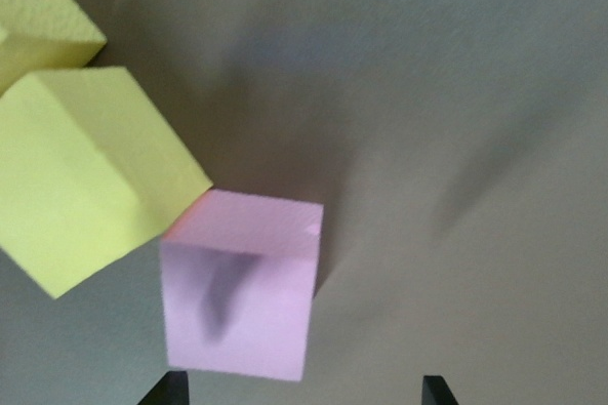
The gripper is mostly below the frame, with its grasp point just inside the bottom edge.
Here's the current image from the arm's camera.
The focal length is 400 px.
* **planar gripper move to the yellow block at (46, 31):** 8.8 cm to the left, then 13.8 cm up
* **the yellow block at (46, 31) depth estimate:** 13.7 cm
